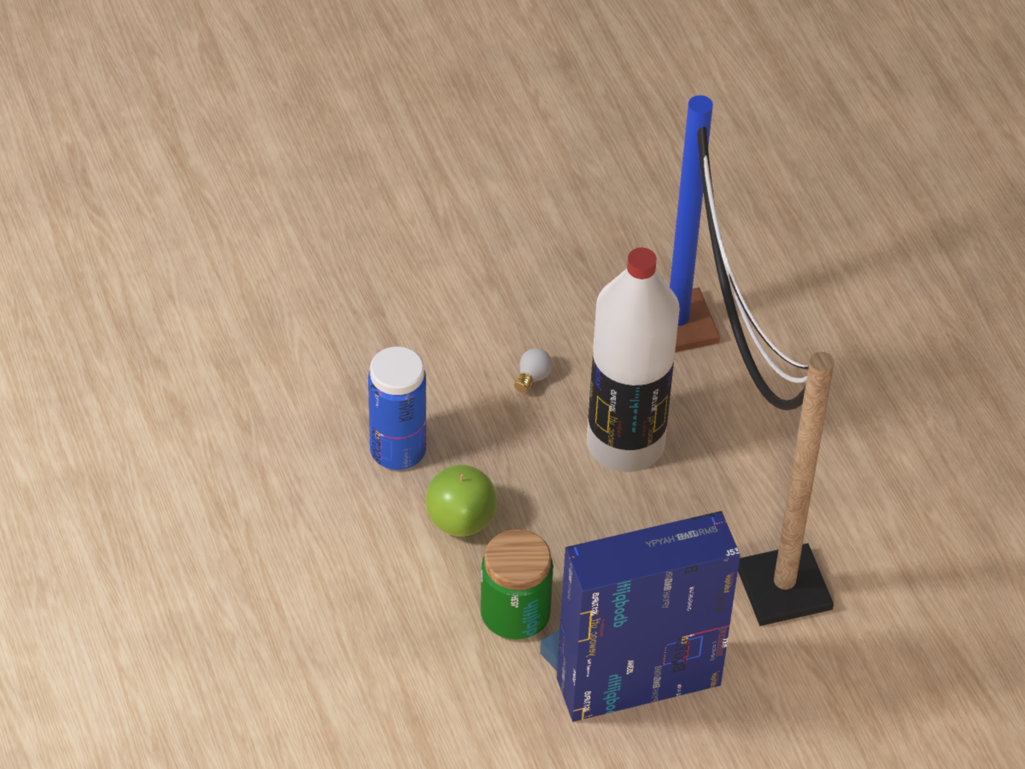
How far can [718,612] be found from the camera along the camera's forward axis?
2.965m

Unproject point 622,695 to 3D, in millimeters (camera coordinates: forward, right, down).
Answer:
(3037, 114, 323)

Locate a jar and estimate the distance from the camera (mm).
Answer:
(397, 407), 3152 mm

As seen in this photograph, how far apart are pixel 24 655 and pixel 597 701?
23.82 inches

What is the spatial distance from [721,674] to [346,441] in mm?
513

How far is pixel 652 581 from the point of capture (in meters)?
2.883

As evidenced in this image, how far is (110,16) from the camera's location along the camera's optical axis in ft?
12.060

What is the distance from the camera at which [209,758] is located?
9.879 ft

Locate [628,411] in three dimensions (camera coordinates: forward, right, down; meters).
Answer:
(3.167, 0.125, 0.029)

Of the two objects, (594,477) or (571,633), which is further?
(594,477)

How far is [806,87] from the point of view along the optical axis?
362.8 centimetres

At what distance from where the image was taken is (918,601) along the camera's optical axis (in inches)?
124.17

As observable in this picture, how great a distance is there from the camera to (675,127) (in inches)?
140.95

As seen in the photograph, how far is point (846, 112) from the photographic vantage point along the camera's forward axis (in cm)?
360.3

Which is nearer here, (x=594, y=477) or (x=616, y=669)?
(x=616, y=669)

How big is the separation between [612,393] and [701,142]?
285mm

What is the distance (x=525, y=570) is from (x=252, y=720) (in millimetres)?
324

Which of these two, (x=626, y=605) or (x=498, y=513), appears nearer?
(x=626, y=605)
